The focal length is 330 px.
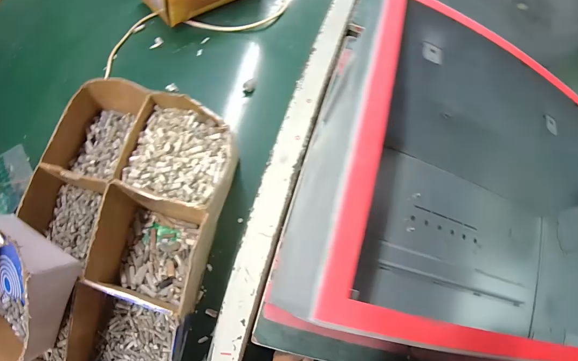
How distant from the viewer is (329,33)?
0.60 metres

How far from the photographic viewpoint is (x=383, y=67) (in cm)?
22.8

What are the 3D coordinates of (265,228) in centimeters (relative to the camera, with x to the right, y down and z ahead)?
(-3.5, 6.9, 47.6)

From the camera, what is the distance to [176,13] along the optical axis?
545 mm

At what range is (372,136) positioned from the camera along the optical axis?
0.675 ft

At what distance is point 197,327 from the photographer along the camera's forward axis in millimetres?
432

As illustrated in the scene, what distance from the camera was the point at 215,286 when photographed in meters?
0.45

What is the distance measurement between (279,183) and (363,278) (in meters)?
0.19

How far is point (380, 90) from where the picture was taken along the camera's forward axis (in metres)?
0.22

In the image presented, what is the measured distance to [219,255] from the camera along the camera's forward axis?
0.47 meters

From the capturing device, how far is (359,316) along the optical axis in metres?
0.17

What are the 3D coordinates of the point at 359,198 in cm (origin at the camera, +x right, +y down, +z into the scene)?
(4.1, 1.0, 19.1)

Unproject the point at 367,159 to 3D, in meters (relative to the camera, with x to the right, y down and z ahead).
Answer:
(0.047, -0.014, 0.200)
